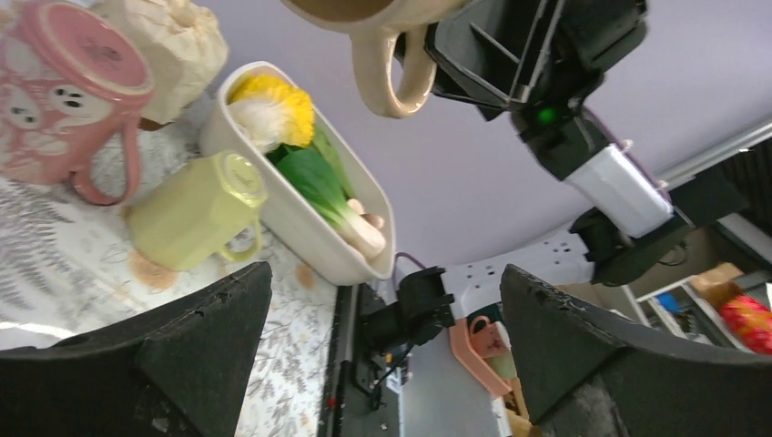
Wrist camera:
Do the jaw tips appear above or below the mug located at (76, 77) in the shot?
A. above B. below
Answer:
B
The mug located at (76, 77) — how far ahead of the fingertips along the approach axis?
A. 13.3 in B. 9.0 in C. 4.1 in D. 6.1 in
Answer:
D
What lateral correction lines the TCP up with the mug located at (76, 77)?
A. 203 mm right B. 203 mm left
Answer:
B
